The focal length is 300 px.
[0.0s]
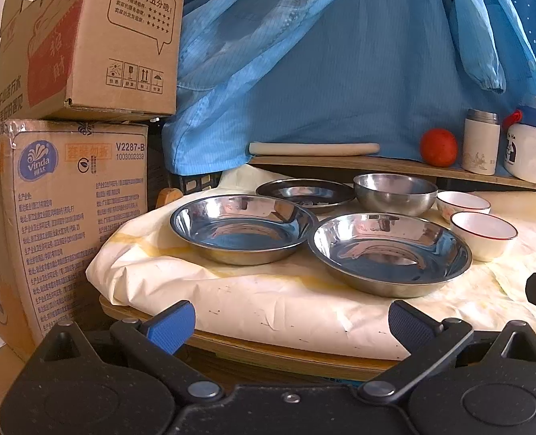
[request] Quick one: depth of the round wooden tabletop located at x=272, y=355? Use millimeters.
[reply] That's 188 millimeters.
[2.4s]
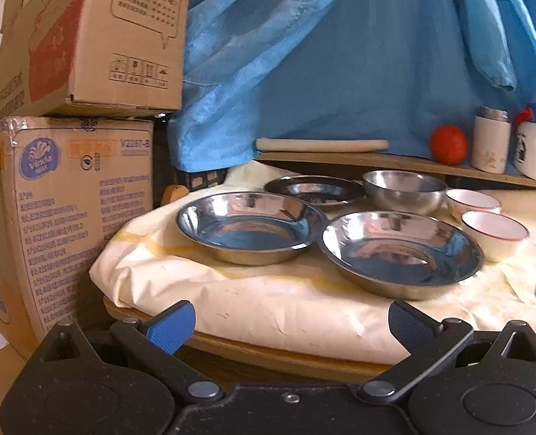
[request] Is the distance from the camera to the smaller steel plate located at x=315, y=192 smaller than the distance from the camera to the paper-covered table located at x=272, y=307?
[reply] Nope
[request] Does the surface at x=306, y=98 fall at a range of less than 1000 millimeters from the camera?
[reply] Yep
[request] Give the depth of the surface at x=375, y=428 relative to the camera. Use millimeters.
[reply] It's roughly 44 millimeters from the lens.
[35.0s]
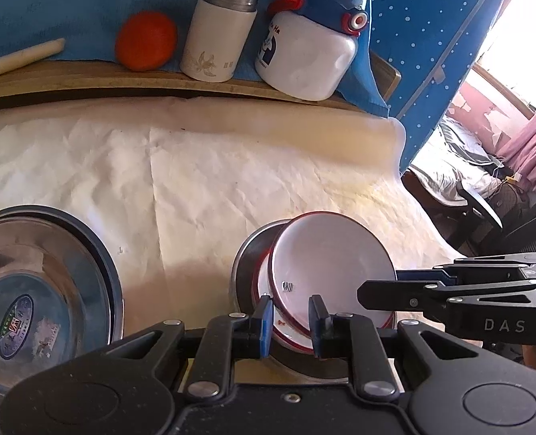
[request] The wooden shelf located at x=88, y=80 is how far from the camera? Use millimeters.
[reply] Roughly 255 millimeters.
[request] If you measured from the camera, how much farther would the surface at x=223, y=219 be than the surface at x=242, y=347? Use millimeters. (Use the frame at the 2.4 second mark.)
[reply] Just about 151 millimeters.
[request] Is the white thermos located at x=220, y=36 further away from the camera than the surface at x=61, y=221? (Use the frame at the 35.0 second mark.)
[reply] Yep
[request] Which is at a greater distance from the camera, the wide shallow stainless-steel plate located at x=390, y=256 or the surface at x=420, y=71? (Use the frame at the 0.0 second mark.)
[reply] The farther one is the surface at x=420, y=71.
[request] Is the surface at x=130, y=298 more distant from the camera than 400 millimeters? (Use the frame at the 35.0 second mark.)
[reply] Nope
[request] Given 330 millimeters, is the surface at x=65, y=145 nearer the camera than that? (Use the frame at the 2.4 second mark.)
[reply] Yep
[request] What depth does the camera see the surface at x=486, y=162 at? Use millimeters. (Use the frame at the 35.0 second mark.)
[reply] 1693 millimeters.
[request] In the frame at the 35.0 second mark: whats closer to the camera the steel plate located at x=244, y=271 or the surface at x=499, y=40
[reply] The steel plate located at x=244, y=271.
